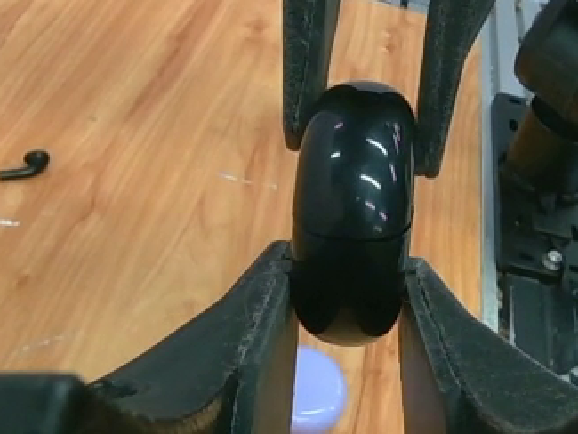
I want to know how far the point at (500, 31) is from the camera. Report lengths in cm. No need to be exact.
68 centimetres
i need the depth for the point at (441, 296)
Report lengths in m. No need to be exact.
0.11 metres
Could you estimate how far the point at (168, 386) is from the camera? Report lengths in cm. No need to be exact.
8 centimetres
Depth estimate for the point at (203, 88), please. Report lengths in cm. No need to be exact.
54 centimetres
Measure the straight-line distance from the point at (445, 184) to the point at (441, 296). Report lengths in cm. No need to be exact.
40 centimetres
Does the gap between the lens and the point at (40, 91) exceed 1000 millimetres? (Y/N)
N
